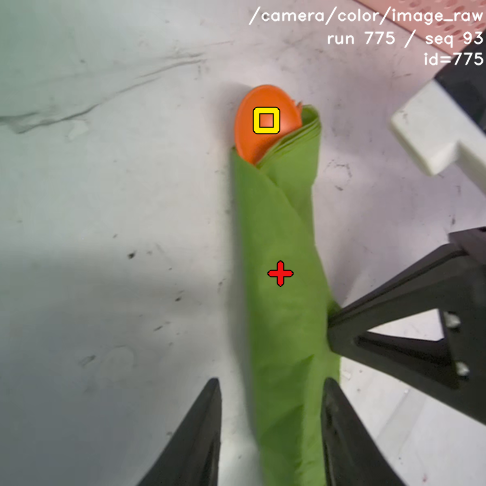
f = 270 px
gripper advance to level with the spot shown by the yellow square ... 9 cm
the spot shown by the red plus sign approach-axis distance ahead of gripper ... 5 cm
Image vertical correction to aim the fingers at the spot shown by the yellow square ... up
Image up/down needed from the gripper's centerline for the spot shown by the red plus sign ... up
